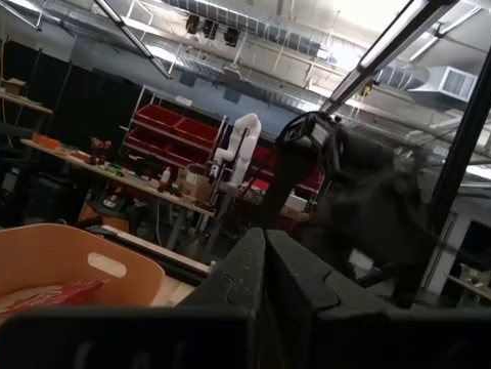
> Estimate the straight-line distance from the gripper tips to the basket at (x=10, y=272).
0.428 m
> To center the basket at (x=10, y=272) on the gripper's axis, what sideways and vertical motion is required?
0.294 m to the left, then 0.184 m down
